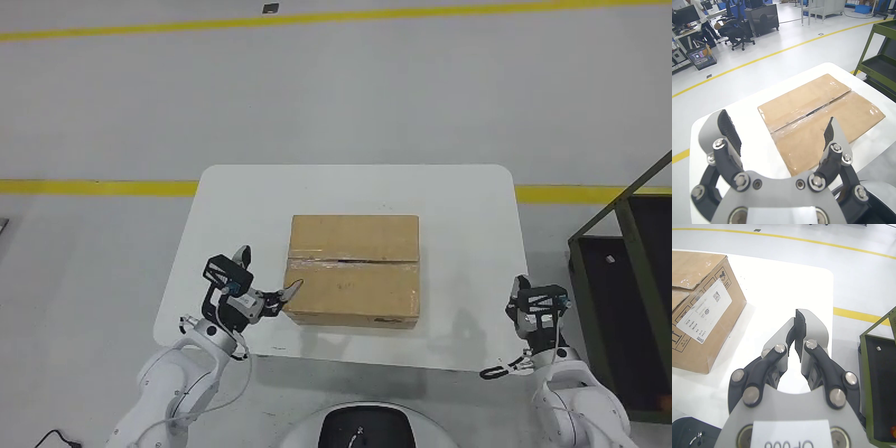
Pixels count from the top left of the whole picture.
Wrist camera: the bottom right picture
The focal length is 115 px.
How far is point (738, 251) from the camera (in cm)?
169.9
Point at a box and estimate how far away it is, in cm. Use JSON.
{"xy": [689, 311], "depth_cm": 20.6}
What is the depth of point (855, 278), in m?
1.530
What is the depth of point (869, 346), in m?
0.864
